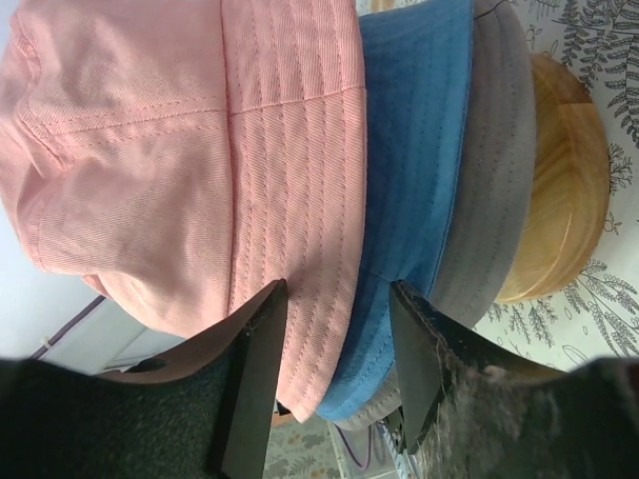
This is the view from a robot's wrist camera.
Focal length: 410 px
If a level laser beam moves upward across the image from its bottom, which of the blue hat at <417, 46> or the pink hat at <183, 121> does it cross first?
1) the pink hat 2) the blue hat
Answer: 1
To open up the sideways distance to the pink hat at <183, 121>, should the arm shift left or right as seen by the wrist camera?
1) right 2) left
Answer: 1
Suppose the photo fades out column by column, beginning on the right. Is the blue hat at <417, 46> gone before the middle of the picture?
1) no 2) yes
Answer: 2
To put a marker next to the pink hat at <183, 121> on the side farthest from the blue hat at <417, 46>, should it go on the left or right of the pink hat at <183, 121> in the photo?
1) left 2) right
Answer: 1
